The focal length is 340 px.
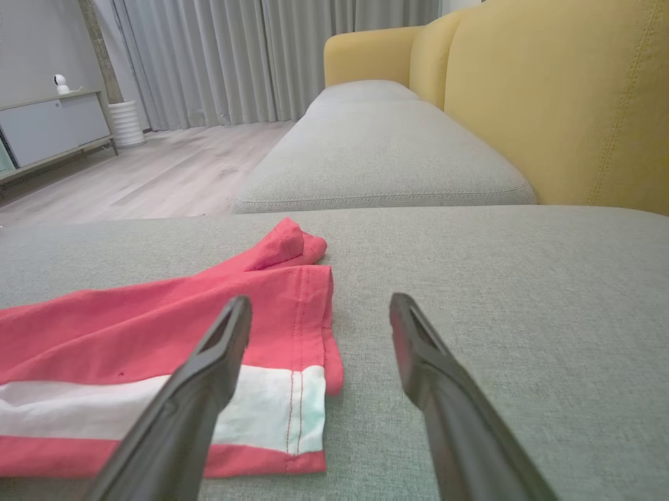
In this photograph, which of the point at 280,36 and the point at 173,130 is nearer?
the point at 280,36

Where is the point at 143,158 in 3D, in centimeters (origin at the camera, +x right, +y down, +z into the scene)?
(-145.7, -70.1, 259.4)

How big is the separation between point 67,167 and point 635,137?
3305mm

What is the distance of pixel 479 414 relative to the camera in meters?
0.065

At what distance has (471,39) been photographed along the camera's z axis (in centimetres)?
110.7

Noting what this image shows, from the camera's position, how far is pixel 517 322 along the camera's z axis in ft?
0.752

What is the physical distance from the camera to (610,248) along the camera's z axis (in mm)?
317

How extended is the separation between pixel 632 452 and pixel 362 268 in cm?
19.7

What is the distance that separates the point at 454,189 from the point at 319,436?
0.514 metres

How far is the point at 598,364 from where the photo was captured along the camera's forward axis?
198 mm

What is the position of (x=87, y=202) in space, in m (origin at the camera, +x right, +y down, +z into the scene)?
(-1.318, -0.261, 1.768)

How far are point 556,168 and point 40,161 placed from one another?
271.2 centimetres

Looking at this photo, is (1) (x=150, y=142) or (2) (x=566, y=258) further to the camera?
(1) (x=150, y=142)

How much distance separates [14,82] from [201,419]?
3.324m

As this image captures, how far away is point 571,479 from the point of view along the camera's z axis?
14.6 centimetres

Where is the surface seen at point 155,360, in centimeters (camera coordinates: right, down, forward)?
(-9.8, 6.0, 17.9)

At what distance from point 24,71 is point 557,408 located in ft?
11.350

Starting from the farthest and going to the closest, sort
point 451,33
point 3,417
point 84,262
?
point 451,33 > point 84,262 > point 3,417

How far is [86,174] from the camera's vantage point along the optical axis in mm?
2330

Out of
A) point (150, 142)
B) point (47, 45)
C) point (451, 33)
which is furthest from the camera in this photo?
point (150, 142)

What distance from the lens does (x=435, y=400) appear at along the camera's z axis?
73 mm

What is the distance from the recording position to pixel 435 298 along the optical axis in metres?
0.254
